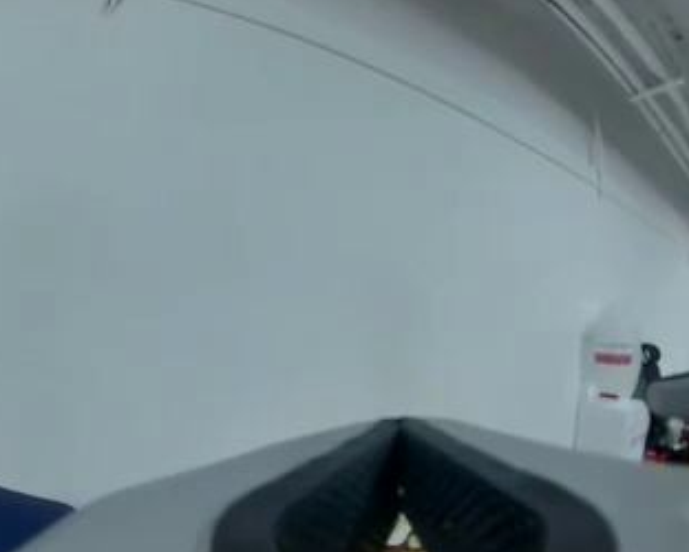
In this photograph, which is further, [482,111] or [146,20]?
[482,111]

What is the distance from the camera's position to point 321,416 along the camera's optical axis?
971mm

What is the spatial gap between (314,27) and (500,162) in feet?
3.226

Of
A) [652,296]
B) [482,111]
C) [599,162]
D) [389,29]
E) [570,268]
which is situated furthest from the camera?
[652,296]

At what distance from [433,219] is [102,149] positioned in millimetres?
1088

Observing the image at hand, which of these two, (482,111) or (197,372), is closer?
(197,372)

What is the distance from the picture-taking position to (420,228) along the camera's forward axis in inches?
45.84

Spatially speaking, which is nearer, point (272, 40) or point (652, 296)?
point (272, 40)

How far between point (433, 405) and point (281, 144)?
101.9 centimetres

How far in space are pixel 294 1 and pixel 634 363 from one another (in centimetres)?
225.4

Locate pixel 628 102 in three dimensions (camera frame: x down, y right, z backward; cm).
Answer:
(-166.7, 269.7, -228.9)

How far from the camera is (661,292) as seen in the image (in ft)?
6.862

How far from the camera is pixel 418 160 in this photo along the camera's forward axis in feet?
3.909

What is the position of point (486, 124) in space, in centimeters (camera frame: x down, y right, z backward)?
(-70.7, 65.3, -137.0)

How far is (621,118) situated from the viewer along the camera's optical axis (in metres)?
2.137

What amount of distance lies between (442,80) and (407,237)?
77.3 centimetres

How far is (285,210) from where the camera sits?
98.5 cm

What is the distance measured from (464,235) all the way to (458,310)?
299mm

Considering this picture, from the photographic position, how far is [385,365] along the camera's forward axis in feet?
3.491

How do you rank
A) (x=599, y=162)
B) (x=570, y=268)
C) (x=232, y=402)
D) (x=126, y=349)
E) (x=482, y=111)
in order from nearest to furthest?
(x=126, y=349), (x=232, y=402), (x=482, y=111), (x=570, y=268), (x=599, y=162)

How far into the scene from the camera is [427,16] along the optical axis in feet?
4.294

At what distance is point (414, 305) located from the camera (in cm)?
112.4

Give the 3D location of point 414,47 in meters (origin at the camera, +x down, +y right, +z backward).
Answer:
(-0.999, 0.284, -1.247)
